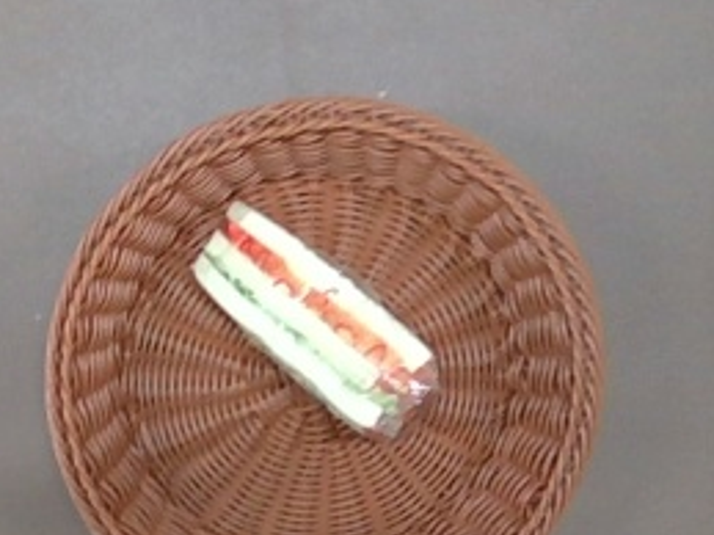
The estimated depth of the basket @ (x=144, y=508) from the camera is 58.1 centimetres.
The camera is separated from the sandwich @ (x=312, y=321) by 51.9 centimetres.
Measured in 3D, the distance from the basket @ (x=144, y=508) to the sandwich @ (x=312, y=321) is 15.8 centimetres.
